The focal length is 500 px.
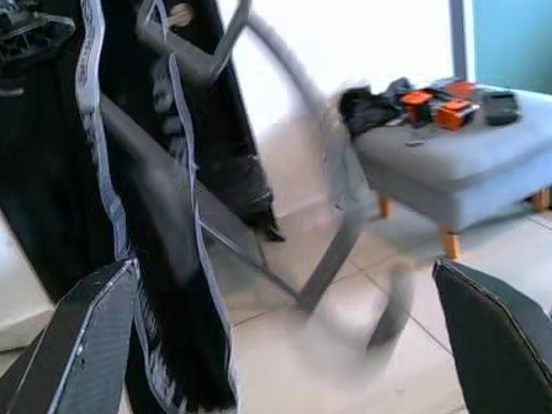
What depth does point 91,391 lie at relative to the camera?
7.7cm

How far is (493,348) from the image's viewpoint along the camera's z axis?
8.7cm

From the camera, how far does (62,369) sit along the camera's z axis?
71mm

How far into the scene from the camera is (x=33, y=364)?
73 mm

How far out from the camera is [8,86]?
16.82 inches

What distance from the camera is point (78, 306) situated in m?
0.084

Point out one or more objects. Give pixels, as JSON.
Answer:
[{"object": "hanger", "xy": [223, 64]}]

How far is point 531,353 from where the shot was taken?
3.03 inches

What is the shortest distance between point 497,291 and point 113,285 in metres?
0.070

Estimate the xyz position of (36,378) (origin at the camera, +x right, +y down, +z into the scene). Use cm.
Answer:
(-3.5, 2.5, 7.0)

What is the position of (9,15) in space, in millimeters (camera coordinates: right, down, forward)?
(-221, -159, 396)

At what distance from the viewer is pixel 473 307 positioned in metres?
0.094

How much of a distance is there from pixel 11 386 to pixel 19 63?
41.8 centimetres
